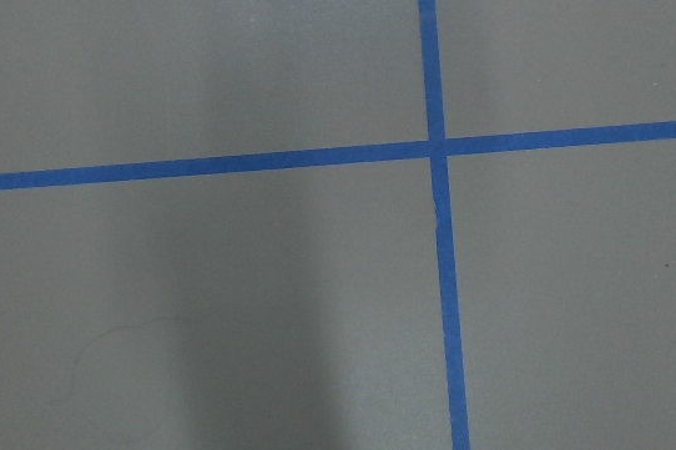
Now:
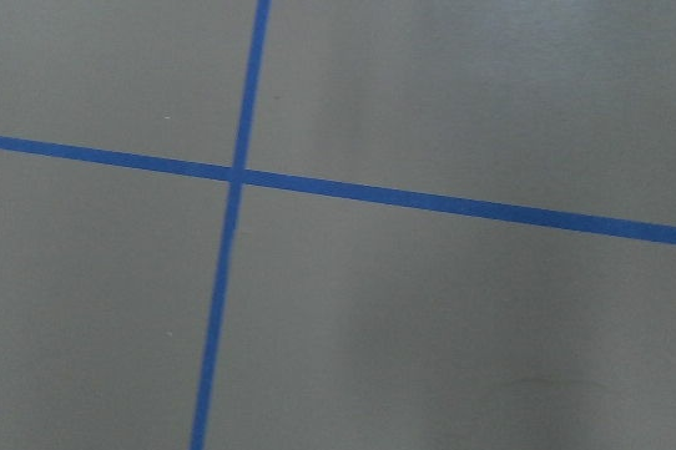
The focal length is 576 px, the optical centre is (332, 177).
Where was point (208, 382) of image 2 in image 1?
out of view
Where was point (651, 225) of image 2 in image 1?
[157, 166]
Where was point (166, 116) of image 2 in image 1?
out of view
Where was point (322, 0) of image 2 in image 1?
out of view
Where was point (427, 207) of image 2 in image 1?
out of view
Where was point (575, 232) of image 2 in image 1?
[95, 187]
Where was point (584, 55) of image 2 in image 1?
[75, 15]
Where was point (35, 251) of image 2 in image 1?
out of view
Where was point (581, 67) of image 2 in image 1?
[75, 28]
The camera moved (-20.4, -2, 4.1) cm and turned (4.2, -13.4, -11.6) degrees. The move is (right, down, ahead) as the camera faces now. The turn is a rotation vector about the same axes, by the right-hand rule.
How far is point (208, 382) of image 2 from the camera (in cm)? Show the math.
Same point in image 1: out of view, so can't triangulate
Depth by eye ≈ 38.9 cm
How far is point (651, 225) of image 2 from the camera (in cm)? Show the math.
Same point in image 1: (157, 166)
Lens distortion: small
With the camera's turn undone = (157, 166) rotated by (-4.2, 13.4, 11.6) degrees = (297, 187)
Disparity in x = 297 - 651 = -354 px
Pixels from centre = 297 - 332 = -35 px
Depth = (focal length * move right - pixels from centre * move ahead) / disparity = (576 * (-20.4) - (-35) * 4.1) / (-354) = (-11750.4 - (-143.5)) / (-354) = -11606.9 / (-354) = 32.8 cm
